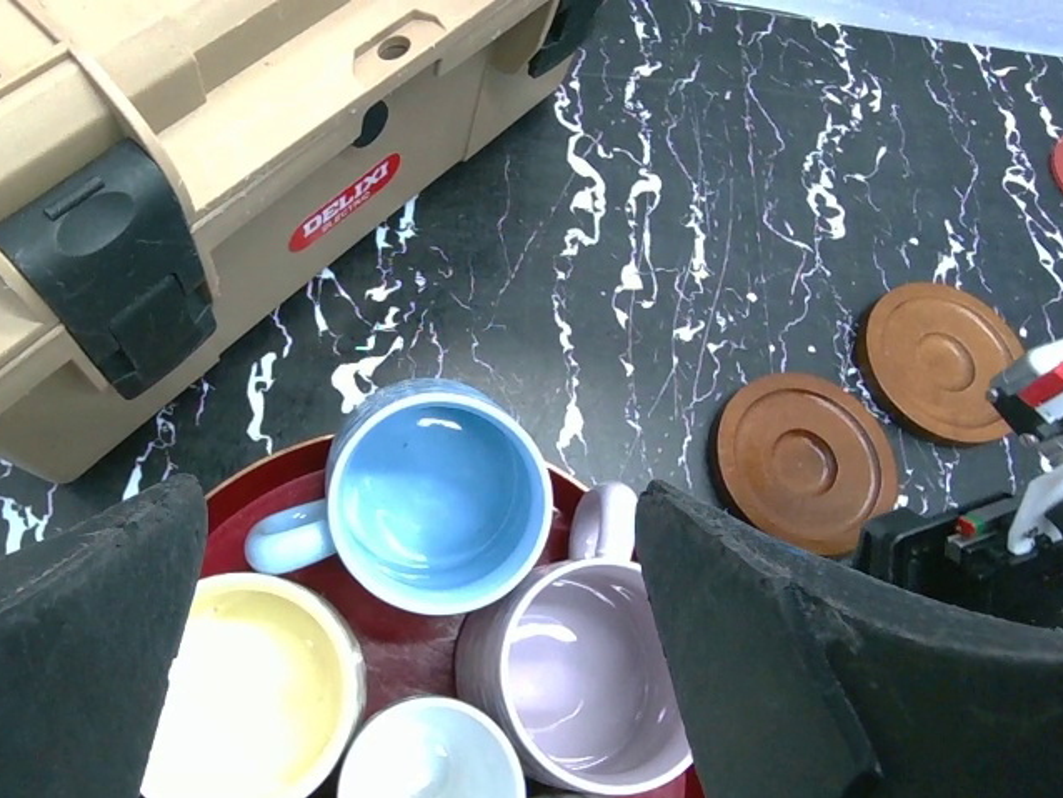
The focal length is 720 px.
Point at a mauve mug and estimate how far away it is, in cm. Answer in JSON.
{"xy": [558, 658], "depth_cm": 35.0}
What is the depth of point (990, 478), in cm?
43.2
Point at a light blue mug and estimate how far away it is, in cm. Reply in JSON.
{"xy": [430, 517], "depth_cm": 35.9}
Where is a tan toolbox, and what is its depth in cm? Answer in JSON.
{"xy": [57, 179], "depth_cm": 20.5}
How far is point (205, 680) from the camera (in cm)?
28.1
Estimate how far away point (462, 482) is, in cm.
34.7
